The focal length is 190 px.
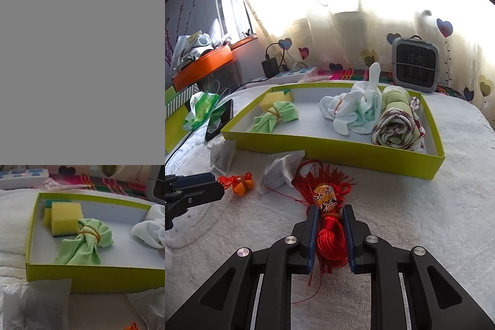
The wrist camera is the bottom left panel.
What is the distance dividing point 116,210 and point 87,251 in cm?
12.6

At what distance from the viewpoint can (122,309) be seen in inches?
6.36

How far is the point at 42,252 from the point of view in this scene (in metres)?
0.201

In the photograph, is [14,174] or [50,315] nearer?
[50,315]

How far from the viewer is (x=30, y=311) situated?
13.4cm

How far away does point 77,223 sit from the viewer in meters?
0.217

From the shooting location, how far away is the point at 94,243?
194 mm

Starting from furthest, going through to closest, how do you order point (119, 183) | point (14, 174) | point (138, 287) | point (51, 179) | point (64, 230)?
point (119, 183), point (14, 174), point (51, 179), point (64, 230), point (138, 287)

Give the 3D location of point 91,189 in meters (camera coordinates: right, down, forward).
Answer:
(0.016, -0.137, 0.436)

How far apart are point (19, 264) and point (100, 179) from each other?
15.72 inches

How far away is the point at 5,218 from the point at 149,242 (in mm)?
192

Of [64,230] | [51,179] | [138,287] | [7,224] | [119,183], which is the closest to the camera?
[138,287]

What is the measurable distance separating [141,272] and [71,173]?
1.405 feet

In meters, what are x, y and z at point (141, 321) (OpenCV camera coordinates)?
(0.052, 0.064, 0.154)

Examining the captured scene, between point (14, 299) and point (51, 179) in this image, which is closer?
point (14, 299)

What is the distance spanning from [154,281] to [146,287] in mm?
10

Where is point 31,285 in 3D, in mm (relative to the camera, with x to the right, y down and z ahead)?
(-39, 27, 142)

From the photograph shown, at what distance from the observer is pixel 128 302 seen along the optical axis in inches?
6.63

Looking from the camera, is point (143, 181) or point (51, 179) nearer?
point (51, 179)

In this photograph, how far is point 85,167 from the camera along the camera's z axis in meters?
0.500

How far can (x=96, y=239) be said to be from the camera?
0.655ft

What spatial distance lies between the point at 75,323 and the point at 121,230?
156 mm

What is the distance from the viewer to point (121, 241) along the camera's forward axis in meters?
0.239
